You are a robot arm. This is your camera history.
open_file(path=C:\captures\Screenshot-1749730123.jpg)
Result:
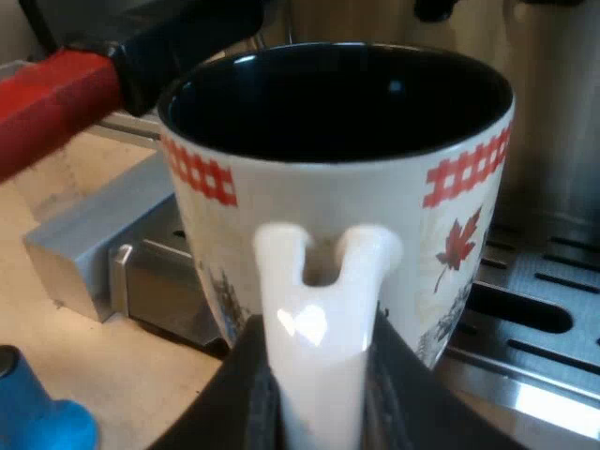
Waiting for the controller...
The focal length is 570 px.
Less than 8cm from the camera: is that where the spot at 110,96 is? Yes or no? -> No.
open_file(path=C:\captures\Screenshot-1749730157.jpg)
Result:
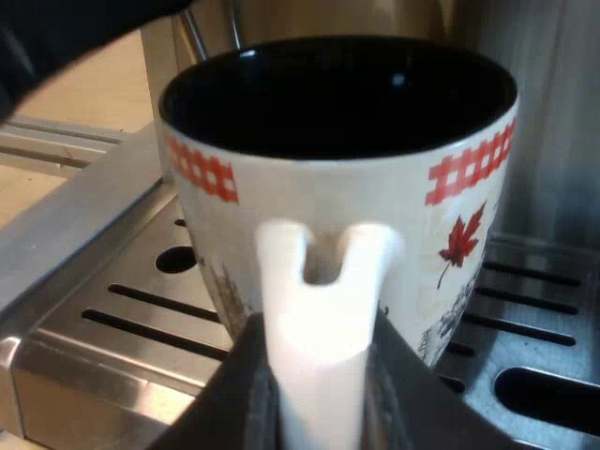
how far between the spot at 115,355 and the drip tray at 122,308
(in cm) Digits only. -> 2.5
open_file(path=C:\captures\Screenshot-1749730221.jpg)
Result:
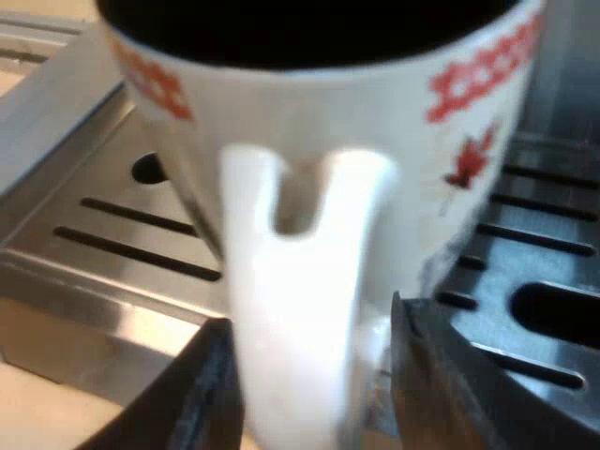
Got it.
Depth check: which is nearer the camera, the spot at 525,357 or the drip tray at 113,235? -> spot at 525,357
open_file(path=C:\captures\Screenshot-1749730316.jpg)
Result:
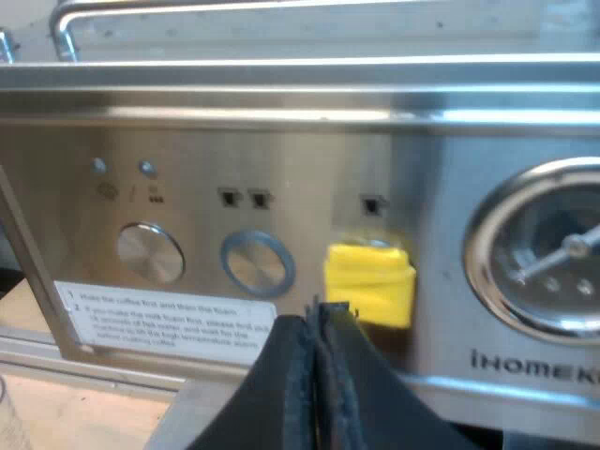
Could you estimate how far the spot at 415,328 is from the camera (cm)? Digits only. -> 14.2
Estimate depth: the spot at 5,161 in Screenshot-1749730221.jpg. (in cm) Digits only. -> 24.4
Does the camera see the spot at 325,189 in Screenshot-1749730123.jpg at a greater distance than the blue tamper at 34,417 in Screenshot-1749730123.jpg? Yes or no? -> No.
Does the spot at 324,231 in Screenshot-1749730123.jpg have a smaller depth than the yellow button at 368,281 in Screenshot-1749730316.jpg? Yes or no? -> Yes.
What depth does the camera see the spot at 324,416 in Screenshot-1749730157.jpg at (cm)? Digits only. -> 9.4
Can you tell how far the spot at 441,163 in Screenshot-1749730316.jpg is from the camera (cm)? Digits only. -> 11.9
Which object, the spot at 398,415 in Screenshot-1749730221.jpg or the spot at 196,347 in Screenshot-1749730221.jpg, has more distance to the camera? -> spot at 398,415 in Screenshot-1749730221.jpg
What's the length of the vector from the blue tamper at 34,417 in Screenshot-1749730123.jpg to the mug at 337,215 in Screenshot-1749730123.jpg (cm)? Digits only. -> 20.6
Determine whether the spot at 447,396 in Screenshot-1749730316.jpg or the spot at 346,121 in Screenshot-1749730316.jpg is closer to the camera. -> spot at 346,121 in Screenshot-1749730316.jpg
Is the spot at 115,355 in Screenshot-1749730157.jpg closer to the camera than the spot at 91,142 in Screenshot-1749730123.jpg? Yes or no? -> Yes.
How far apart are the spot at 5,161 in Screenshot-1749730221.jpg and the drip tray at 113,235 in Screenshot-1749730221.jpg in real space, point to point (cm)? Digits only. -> 7.7
